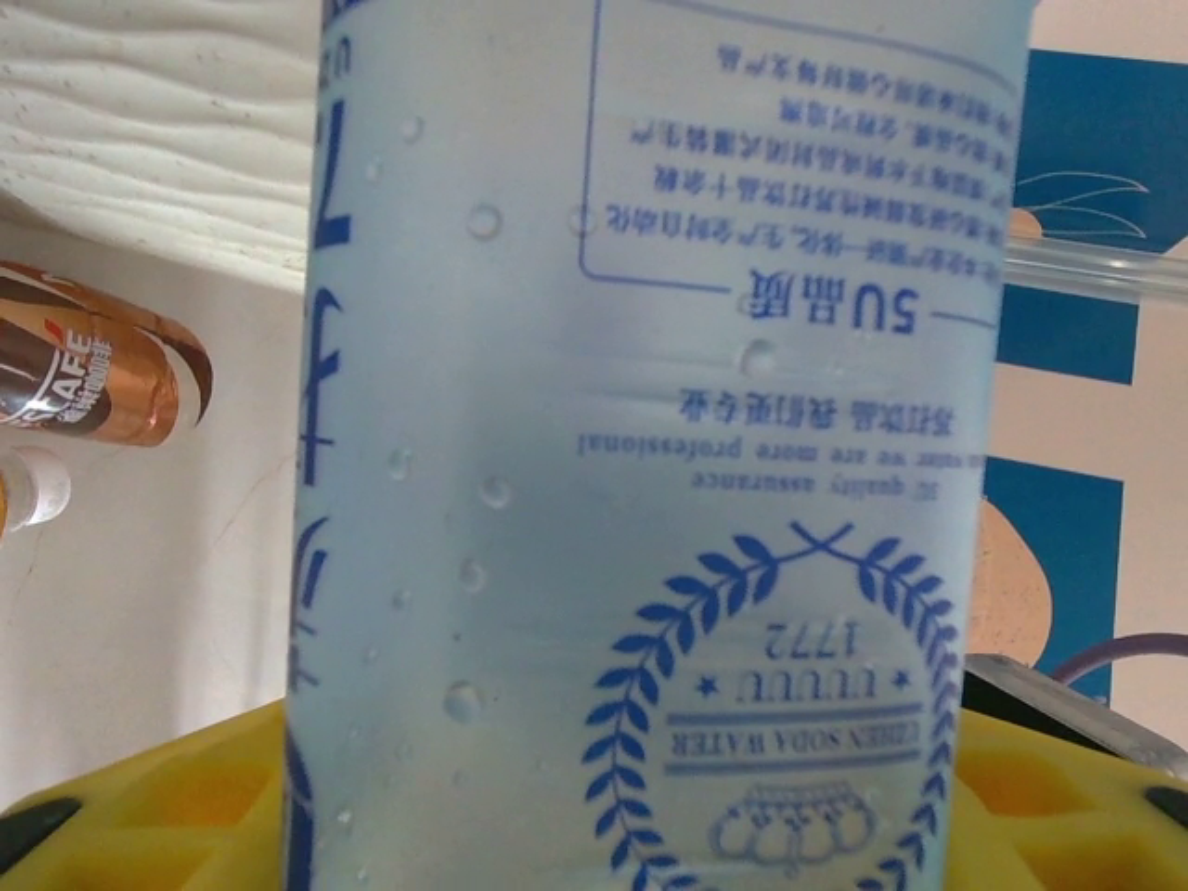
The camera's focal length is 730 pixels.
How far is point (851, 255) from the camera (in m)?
0.06
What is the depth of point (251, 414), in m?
0.46
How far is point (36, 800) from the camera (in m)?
0.07
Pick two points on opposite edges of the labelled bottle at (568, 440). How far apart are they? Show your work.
True size ≈ 5.7 cm
Edges: (301, 427), (983, 461)
Apparent size = sqrt((983 - 301)^2 + (461 - 427)^2) = 683 px
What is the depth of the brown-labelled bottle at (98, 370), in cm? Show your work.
True size ≈ 5.4 cm
Edges: (87, 437), (111, 298)
Apparent size = sqrt((111 - 87)^2 + (437 - 298)^2) = 141 px
Distance from the camera = focal length * true size / apparent size = 730 * 5.4 / 141 = 28.0 cm
